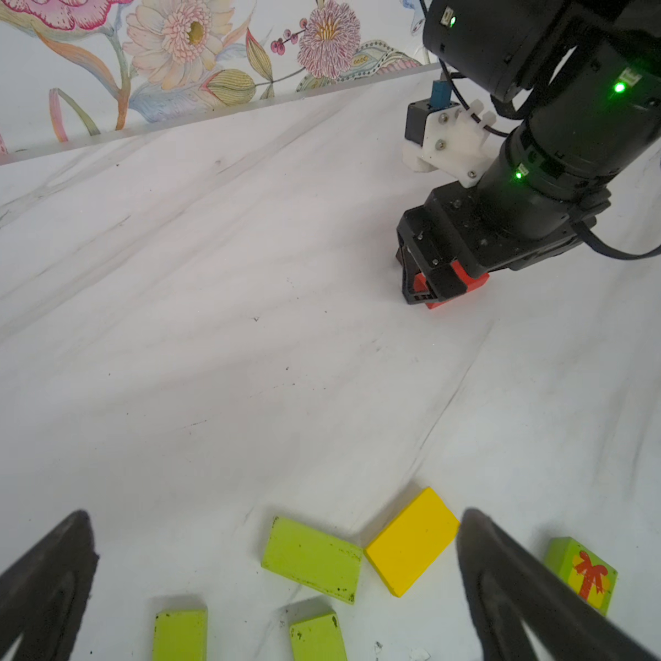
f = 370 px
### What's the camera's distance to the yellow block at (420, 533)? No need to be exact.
10 in

